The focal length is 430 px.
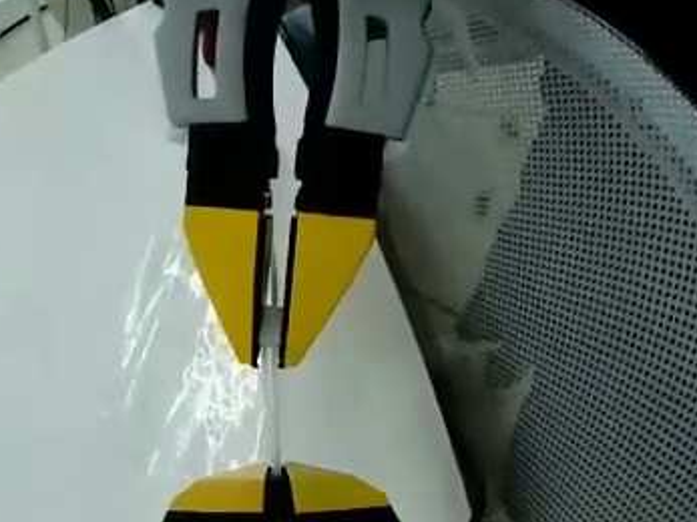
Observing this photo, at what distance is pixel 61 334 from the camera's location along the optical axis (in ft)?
0.89

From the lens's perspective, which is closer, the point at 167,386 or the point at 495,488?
the point at 495,488

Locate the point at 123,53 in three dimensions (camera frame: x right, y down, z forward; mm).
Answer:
(-306, -303, 491)

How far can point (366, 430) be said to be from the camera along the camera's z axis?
8.89 inches

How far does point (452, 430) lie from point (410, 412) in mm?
37

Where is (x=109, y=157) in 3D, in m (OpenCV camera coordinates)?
(-0.236, -0.107, 0.370)

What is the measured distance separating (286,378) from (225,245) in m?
0.15

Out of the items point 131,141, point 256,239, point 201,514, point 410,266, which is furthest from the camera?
point 131,141

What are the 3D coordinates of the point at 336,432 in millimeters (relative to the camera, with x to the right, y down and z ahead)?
(-4, 96, 227)

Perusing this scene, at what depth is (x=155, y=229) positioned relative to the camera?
0.31m

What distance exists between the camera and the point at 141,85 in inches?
17.04

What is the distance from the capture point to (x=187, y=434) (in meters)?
0.23

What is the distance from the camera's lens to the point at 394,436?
0.731 feet

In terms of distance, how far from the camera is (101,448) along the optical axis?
22.6 centimetres

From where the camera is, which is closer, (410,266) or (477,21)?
(477,21)

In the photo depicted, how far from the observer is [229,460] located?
221 mm

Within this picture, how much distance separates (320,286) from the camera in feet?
0.40

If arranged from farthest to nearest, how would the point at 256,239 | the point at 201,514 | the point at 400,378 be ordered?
the point at 400,378 → the point at 256,239 → the point at 201,514

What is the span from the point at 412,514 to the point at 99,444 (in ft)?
0.67

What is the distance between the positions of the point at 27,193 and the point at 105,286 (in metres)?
0.20

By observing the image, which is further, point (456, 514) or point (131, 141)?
point (131, 141)

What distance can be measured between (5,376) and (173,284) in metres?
0.17

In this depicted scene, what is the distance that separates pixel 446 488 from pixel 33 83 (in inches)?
30.49
